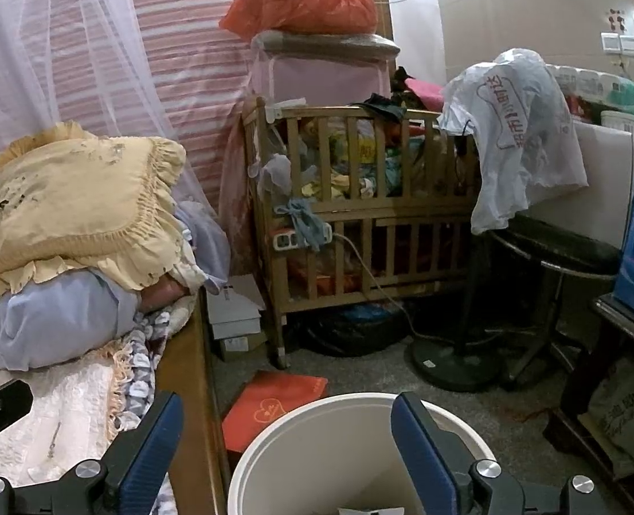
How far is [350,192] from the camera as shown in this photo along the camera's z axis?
41.62 inches

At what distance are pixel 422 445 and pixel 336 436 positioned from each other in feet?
1.127

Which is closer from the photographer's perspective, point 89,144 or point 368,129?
point 89,144

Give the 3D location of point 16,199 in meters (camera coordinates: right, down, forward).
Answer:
(-0.527, -0.128, 0.459)

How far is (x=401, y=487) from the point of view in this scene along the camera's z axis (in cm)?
40.9

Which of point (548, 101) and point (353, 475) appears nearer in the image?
point (353, 475)

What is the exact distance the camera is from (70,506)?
2.01 inches

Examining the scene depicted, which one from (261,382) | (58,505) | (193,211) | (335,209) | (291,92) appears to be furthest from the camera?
(291,92)

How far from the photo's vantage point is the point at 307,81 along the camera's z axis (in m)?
1.170

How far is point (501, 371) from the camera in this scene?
104.3 cm

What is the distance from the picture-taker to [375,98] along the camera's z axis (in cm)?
98.1

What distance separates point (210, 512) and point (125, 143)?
2.137 ft

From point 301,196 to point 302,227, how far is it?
0.093 meters

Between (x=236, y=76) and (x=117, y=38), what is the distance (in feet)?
2.716

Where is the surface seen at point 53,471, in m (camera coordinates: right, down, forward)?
(-0.289, 0.228, 0.254)

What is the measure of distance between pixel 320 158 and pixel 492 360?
880 millimetres

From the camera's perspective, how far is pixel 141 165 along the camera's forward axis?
1.938 feet

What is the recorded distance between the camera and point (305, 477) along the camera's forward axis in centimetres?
38.3

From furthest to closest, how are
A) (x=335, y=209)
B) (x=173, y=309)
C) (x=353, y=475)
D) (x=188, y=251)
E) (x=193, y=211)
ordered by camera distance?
1. (x=335, y=209)
2. (x=193, y=211)
3. (x=188, y=251)
4. (x=173, y=309)
5. (x=353, y=475)

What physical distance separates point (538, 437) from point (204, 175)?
5.431 feet

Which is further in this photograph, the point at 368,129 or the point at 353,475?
the point at 368,129

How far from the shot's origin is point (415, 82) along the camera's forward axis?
146.2 cm

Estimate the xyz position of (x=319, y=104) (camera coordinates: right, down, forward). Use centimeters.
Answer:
(2.0, -56.3, 121.4)
